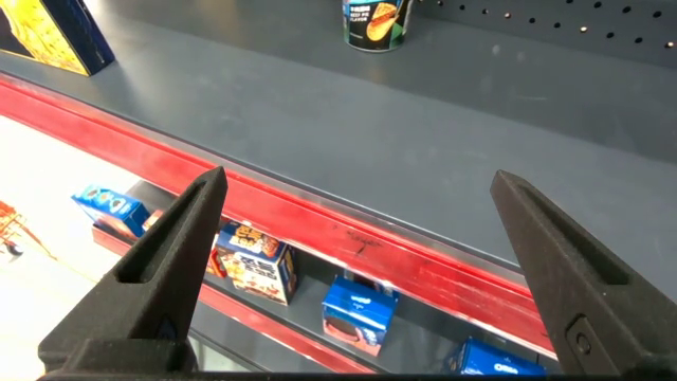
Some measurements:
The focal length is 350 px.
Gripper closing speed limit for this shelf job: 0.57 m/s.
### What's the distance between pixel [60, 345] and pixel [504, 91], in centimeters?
39.0

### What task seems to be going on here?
The gripper seems to be picking up or placing packaged goods on shelves.

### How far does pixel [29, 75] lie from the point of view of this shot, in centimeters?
34.5

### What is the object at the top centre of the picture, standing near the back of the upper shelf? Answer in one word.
Can

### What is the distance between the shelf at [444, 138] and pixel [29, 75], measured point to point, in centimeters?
41.3

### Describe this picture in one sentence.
Two dark gripper fingers reach toward grey store-style shelves with red front edges, which hold a few boxes and a can-shaped container.

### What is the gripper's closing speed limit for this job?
The gripper's closing speed limit is 0.57 m/s.

